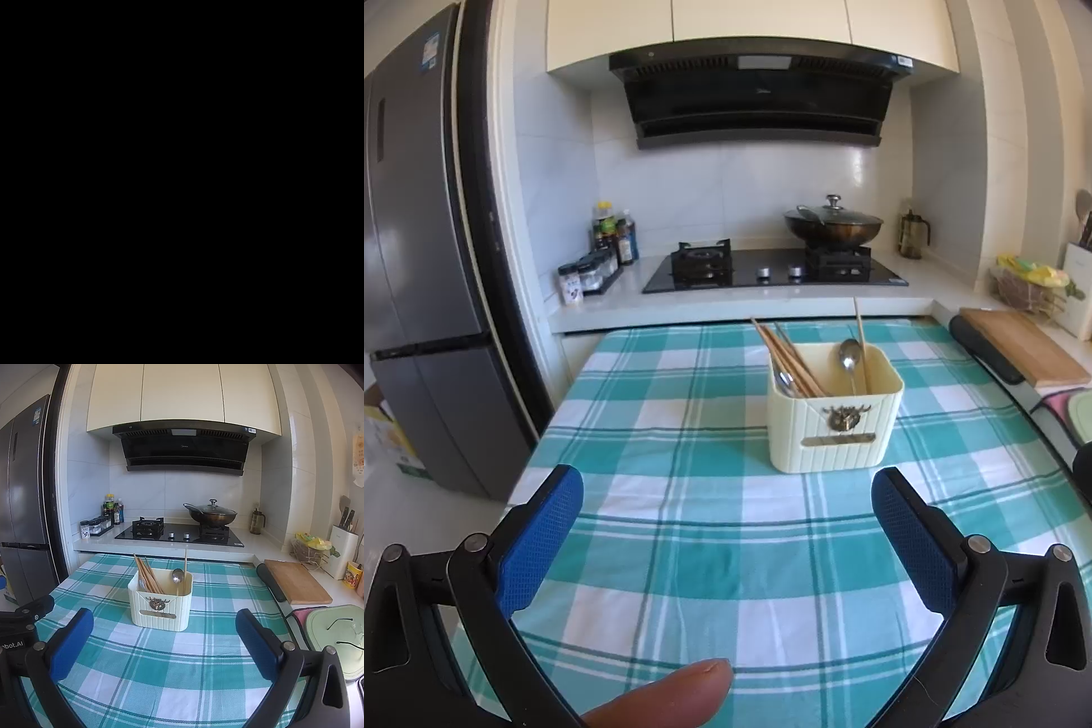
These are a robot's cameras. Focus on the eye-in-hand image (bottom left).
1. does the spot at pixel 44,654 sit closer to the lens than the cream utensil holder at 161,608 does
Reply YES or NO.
YES
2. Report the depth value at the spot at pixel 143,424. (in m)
It's roughly 0.832 m from the lens.
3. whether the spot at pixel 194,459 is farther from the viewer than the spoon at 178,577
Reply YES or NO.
YES
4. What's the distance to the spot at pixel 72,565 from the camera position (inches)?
The spot at pixel 72,565 sits about 34.7 in away.
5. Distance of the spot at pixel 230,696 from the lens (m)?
Estimated at 0.244 m.
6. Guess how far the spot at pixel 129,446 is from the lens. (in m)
Roughly 1.038 m.
